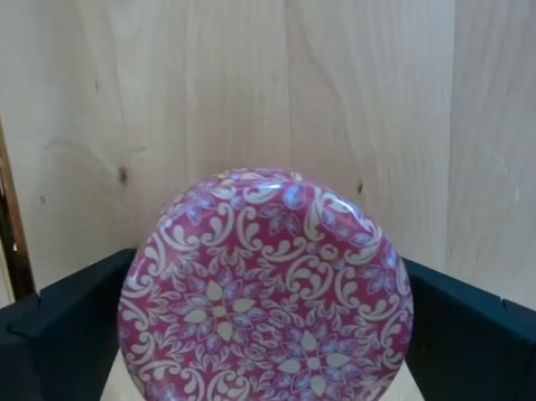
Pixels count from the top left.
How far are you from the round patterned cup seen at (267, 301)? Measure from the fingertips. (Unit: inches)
~1.5 inches
